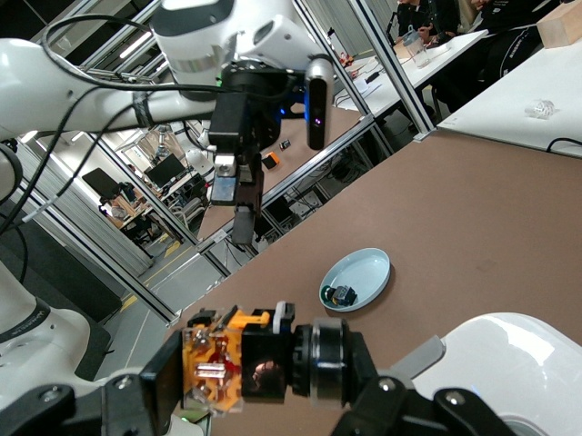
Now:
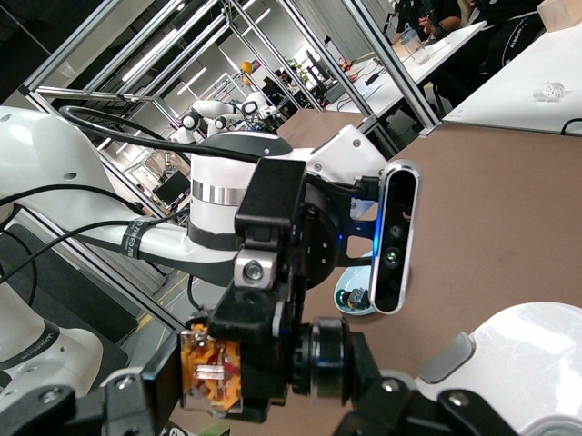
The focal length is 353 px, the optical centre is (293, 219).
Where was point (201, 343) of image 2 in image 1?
moved
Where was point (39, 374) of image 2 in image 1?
[29, 349]
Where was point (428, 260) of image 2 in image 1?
[412, 263]
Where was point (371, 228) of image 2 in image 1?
moved
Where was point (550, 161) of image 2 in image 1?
[534, 176]
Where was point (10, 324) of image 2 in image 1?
[2, 300]
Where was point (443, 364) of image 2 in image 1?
[415, 364]
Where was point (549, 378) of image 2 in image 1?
[508, 381]
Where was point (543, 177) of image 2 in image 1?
[526, 192]
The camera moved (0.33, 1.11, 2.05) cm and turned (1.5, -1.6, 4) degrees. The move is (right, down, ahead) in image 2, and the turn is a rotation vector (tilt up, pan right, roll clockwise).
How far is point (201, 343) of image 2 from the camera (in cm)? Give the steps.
Same point in image 1: it moved, so can't triangulate
Depth by eye ≈ 13.5 cm
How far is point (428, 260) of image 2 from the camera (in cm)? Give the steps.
Same point in image 1: (412, 263)
Lens distortion: small
With the camera's turn undone = (412, 263) rotated by (-1.5, 1.6, -4) degrees = (427, 264)
Parallax in y = 264 - 260 = 4 px, too small to triangulate
Depth by eye ≈ 72.1 cm
